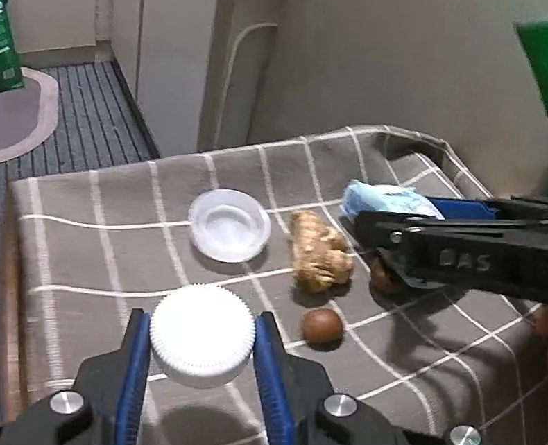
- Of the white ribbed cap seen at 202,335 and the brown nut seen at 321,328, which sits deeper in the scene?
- the brown nut
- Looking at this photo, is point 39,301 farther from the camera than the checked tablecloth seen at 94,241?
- no
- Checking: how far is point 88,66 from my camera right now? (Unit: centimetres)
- 129.2 centimetres
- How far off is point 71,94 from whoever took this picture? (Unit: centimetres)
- 113.0 centimetres
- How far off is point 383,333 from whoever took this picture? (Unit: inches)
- 7.7 inches
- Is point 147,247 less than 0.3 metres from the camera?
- yes
